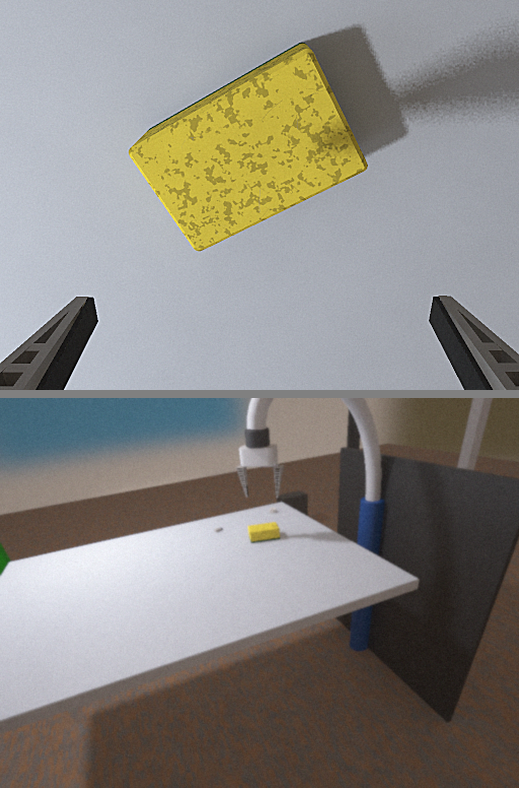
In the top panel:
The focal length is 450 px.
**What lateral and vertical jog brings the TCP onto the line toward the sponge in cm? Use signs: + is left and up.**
(0.6, 1.3)

